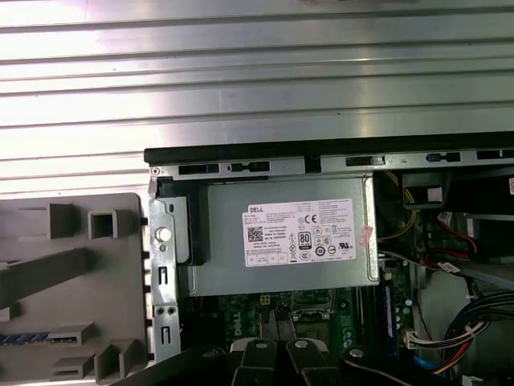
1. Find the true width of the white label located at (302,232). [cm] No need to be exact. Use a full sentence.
A grasp on the white label located at (302,232) requires a jaw opening of about 4 centimetres.
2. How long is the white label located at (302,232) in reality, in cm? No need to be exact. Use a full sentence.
The longest side of the white label located at (302,232) is approximately 8 centimetres.
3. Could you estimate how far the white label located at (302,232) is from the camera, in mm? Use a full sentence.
The depth of the white label located at (302,232) is 221 millimetres.
